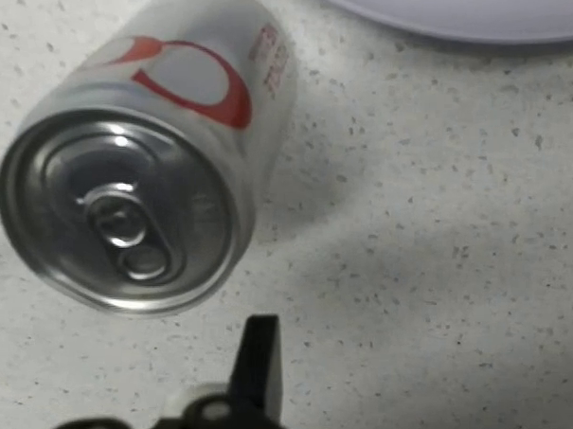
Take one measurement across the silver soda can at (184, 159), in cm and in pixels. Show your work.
Actual size: about 4.8 cm
Edge pixels: (55, 89), (259, 200)
Size in the image = sqrt((259 - 55)^2 + (200 - 89)^2) = 232 px
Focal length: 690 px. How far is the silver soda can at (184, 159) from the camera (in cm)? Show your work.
Distance from the camera = focal length * actual size / size in the image = 690 * 4.8 / 232 = 14.3 cm
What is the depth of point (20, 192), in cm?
14.9
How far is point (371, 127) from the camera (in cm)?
24.9
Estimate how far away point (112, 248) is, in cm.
15.6
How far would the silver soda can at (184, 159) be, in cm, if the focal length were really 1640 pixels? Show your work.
Distance from the camera = focal length * actual size / size in the image = 1640 * 4.8 / 232 = 33.9 cm
